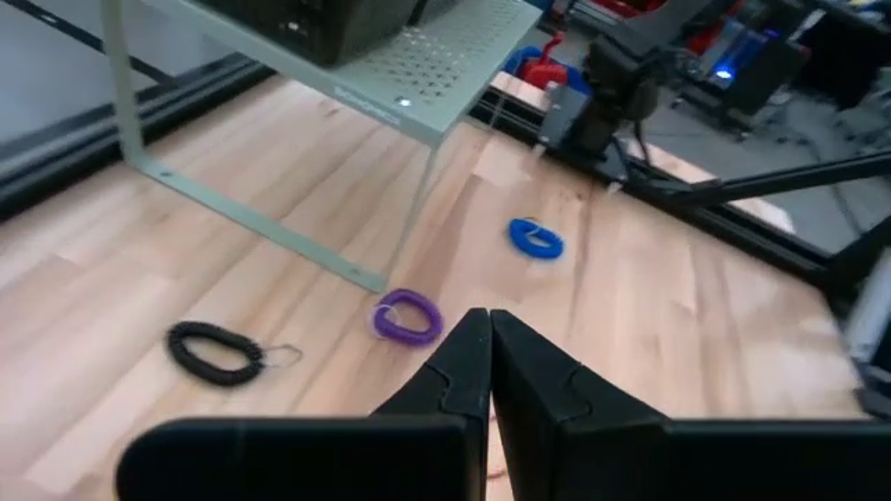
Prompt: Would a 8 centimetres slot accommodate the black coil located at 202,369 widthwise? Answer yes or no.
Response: yes

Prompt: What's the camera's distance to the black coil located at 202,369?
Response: 26.4 centimetres

